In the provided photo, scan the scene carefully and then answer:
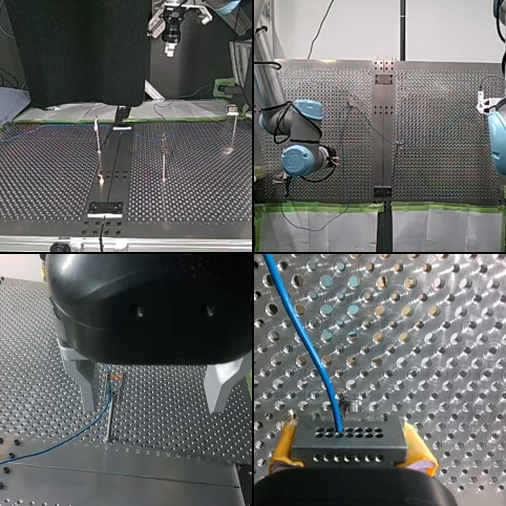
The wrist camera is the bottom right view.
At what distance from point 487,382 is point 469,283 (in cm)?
8.4

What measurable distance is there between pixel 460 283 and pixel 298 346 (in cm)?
12.8

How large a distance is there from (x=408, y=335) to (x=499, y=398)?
99mm

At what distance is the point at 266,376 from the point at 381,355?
95 millimetres

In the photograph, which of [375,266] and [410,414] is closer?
[375,266]

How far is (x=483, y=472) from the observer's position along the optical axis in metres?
0.318

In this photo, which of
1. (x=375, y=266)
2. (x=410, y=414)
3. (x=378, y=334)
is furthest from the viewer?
(x=410, y=414)

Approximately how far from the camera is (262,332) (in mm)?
234

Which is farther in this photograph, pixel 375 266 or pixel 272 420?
pixel 272 420

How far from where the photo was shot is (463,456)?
1.003 ft

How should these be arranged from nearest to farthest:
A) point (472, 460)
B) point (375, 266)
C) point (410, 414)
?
point (375, 266), point (410, 414), point (472, 460)

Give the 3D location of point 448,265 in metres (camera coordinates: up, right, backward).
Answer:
(0.081, 0.048, -0.233)

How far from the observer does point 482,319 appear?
9.96 inches

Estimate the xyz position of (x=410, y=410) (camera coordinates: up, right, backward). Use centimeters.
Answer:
(-2.6, 2.7, -27.9)

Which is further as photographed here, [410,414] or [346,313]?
[410,414]

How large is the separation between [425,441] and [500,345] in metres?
0.103

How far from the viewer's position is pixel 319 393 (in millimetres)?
261

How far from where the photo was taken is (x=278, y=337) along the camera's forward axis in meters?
0.239

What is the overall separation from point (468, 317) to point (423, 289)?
0.042 metres

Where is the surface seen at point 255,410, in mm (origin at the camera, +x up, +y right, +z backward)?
(-26, -106, -260)

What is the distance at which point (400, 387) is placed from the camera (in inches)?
10.61

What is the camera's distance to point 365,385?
26.4cm

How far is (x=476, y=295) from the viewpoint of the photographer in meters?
0.248
